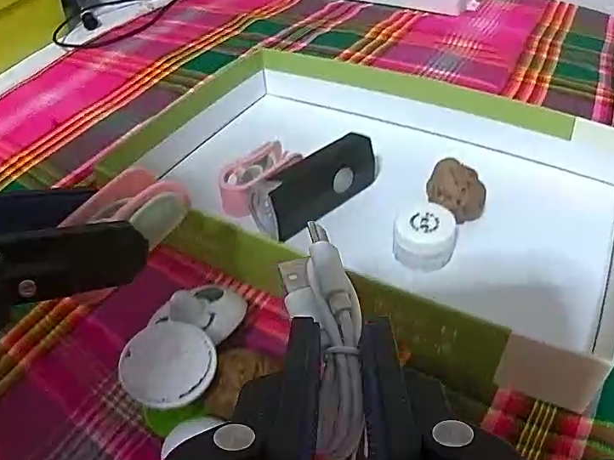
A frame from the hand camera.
(1) Nudging the walnut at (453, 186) so it sits nearer the image's vertical centre line means moving it which way, right or left?
Solution: Left
(2) Keeping the pink clip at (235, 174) visible while masking the walnut, from which side of the image should a card slide in: left or right?
Solution: Right
(3) Someone meant to say 'the left one' of the white cap at (424, 232) and the pink clip, as the camera sees them, but said 'the right one' by mistake. Which did they intend, the pink clip or the white cap at (424, 232)?
Solution: The pink clip
(4) Does the right side of the frame lie nearer to the white cap at (424, 232) than the left side does?
Solution: Yes
